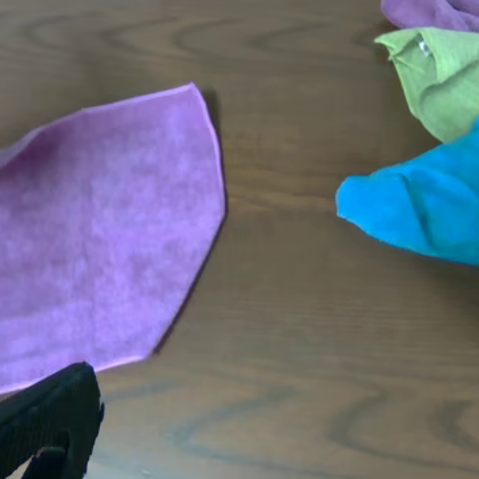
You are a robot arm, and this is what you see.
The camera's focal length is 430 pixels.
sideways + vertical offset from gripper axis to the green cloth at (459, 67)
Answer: Right 0.158 meters / up 0.048 meters.
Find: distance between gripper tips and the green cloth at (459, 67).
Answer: Roughly 0.430 meters.
